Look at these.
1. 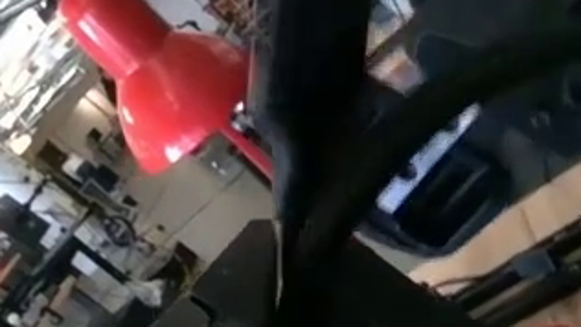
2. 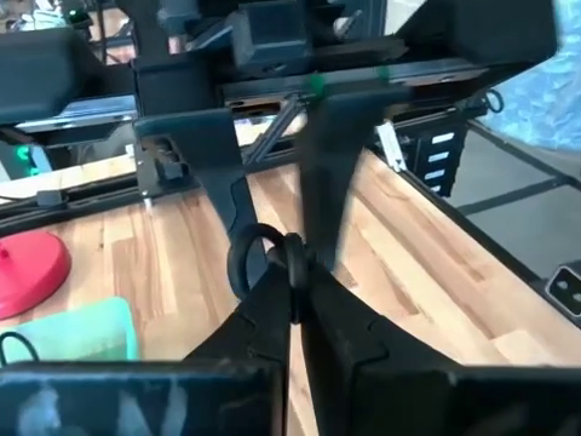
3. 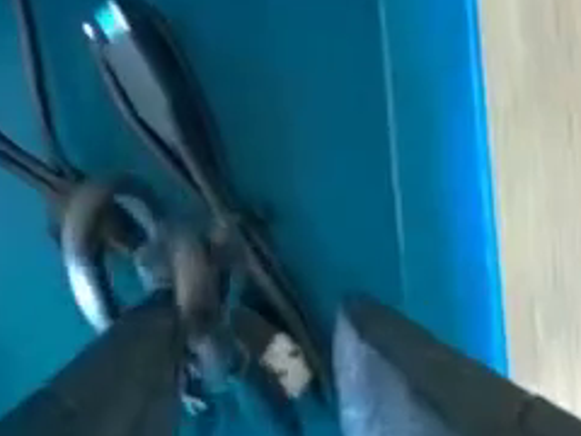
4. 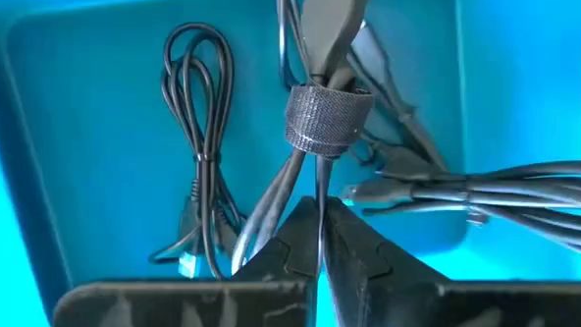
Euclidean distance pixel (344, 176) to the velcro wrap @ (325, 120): 0.10 meters.
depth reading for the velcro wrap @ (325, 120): 0.08 meters.
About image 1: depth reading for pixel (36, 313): 3.72 meters.
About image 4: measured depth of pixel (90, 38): 0.16 meters.
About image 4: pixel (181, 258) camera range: 0.16 meters.
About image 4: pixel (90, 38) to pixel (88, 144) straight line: 0.05 meters.
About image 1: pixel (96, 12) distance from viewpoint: 0.39 meters.
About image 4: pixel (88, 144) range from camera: 0.16 meters.
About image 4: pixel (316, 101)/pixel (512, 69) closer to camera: Pixel (316, 101).
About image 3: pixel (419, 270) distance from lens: 0.20 meters.
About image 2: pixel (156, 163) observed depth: 0.70 meters.
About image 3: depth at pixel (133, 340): 0.09 meters.
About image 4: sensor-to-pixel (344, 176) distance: 0.18 meters.
